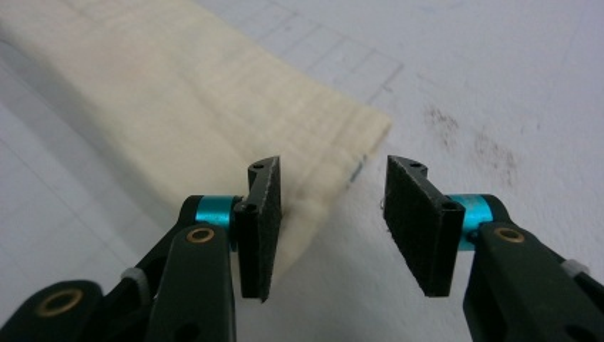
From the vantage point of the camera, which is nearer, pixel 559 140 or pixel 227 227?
pixel 227 227

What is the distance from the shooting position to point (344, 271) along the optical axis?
0.376 ft

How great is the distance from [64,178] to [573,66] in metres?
0.28

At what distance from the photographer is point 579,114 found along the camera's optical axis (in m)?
0.16

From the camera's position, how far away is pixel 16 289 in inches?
4.27

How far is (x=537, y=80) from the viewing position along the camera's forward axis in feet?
0.58

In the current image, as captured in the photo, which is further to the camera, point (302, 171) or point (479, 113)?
point (479, 113)

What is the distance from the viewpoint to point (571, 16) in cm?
21.2

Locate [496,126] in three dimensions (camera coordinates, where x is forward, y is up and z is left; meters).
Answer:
(0.156, 0.023, -0.099)

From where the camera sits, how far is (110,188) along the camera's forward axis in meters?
0.13

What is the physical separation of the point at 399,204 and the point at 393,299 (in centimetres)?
4.2

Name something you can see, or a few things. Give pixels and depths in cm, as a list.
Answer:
- cloth (178, 86): 16.1 cm

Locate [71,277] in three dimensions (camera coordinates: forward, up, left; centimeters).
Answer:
(11.1, -3.8, 8.3)

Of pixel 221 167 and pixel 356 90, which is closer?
pixel 221 167

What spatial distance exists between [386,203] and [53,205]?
132 millimetres

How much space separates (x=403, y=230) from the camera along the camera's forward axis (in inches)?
3.41

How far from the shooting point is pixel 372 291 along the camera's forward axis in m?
0.11

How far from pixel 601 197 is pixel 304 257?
13.5 cm
